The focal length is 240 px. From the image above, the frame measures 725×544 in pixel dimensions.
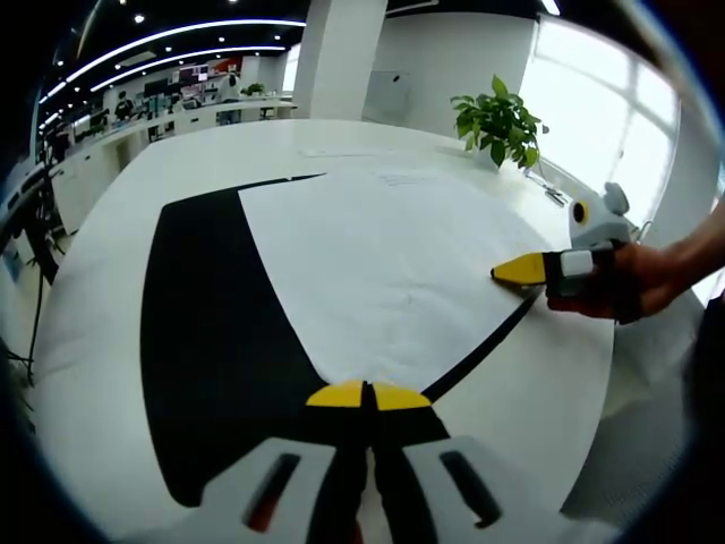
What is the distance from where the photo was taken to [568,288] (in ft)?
0.521

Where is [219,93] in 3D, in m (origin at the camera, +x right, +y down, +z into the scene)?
(-2.468, -3.015, 2.594)

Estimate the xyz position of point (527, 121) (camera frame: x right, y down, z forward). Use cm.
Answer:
(60.7, -56.5, 60.8)

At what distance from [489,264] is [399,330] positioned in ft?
0.441

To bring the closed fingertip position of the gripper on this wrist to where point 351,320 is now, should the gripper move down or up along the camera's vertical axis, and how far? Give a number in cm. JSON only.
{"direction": "up", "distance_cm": 2.7}

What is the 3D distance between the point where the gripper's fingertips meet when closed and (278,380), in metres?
0.052

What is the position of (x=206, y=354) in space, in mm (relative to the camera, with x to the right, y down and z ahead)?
(-96, 50, 115)

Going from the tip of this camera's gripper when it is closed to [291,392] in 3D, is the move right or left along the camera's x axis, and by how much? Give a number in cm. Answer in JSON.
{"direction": "left", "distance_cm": 4.3}

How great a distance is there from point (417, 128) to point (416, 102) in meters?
0.370

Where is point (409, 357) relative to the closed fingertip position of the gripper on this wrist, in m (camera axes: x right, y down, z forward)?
(0.023, -0.006, 0.023)

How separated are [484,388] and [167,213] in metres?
0.363

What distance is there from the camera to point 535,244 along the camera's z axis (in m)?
0.274

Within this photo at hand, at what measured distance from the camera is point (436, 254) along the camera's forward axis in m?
0.220

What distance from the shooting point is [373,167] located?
1.371 feet

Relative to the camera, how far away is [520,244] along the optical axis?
269 millimetres

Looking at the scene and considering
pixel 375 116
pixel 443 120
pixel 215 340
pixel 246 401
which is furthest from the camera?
pixel 375 116

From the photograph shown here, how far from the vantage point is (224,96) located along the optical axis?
2679 mm

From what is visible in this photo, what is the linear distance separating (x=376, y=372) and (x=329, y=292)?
6.6 cm

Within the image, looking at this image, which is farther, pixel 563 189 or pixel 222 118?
pixel 222 118

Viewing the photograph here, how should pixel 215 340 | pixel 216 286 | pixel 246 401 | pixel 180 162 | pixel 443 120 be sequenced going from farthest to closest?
pixel 443 120 > pixel 180 162 > pixel 216 286 > pixel 215 340 > pixel 246 401

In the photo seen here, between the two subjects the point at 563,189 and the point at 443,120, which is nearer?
the point at 563,189

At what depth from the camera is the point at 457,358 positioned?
14.3 cm

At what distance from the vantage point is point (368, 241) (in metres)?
0.219

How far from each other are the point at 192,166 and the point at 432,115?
9.571 ft

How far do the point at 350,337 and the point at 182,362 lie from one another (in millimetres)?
109

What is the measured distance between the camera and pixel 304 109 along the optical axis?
2.274m
